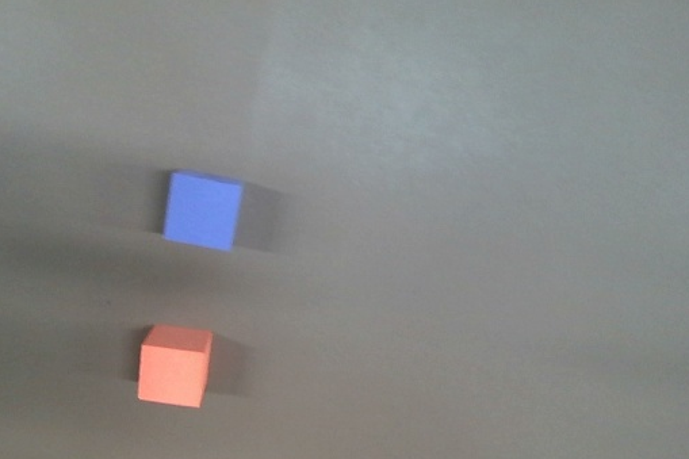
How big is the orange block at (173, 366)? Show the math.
Actual span ≈ 8.2 cm
Edges: (169, 404), (179, 326)
Span in the image = √((179 - 169)² + (404 - 326)²) = 79 px
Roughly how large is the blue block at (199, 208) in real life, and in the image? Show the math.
Actual span ≈ 6.2 cm
Edges: (168, 203), (238, 216)
Span in the image = √((238 - 168)² + (216 - 203)²) = 71 px
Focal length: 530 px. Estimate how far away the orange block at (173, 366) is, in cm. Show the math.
Distance = focal length × actual span / span in the image = 530 × 8.2 / 79 = 55.0 cm
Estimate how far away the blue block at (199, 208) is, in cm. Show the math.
Distance = focal length × actual span / span in the image = 530 × 6.2 / 71 = 46.3 cm
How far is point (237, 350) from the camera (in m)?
0.576
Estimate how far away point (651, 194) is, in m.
0.518
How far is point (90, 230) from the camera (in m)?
0.535
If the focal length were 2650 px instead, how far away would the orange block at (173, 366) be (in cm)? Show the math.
Distance = focal length × actual span / span in the image = 2650 × 8.2 / 79 = 275.1 cm
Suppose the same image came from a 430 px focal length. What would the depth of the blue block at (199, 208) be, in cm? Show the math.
Distance = focal length × actual span / span in the image = 430 × 6.2 / 71 = 37.5 cm
